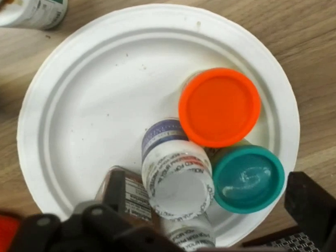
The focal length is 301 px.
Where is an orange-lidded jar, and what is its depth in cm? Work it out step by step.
Pixel: (219, 107)
Edges: (178, 107), (261, 107)
Size in the image = 261 - 178 = 83 px
True size ≈ 5.2 cm
Distance from the camera = focal length · true size / size in the image = 301 · 5.2 / 83 = 18.9 cm
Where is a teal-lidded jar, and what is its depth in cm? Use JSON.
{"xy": [248, 179], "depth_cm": 20.8}
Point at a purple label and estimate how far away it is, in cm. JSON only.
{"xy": [179, 179], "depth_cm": 17.2}
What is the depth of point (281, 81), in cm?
21.7
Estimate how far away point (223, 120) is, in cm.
19.2
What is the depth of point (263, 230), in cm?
29.0
